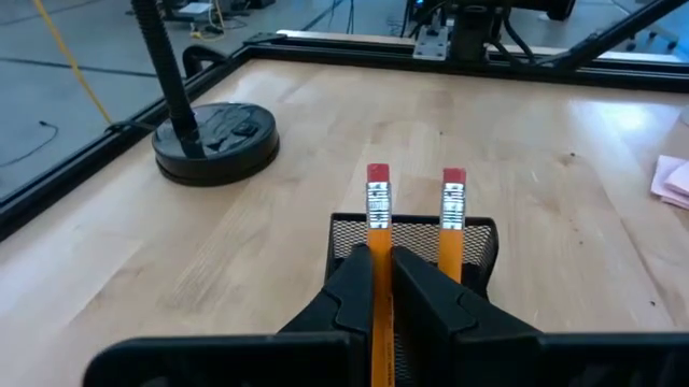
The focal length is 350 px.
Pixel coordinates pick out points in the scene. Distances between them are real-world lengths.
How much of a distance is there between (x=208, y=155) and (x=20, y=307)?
16.9cm

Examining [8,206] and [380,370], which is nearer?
[380,370]

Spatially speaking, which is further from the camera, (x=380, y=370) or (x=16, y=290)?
(x=16, y=290)

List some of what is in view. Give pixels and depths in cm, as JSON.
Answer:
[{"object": "orange pencil", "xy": [378, 239], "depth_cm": 10.9}]

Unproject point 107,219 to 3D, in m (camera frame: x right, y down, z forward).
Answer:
(-0.204, 0.020, 0.293)

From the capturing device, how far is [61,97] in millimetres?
2442

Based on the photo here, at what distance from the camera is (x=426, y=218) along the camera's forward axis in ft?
0.712

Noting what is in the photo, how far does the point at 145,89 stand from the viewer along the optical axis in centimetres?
254.4

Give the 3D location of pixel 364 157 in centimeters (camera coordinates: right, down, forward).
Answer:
(1.8, -4.1, 36.3)

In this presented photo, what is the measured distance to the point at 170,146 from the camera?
1.085ft

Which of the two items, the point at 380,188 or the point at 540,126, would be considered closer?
the point at 380,188

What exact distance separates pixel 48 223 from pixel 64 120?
2.499m

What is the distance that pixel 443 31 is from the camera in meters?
0.617

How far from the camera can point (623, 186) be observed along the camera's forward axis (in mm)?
324

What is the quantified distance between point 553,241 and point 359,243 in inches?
6.36

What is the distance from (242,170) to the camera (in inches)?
13.05

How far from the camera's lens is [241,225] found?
0.946ft

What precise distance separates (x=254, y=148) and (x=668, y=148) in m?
0.436
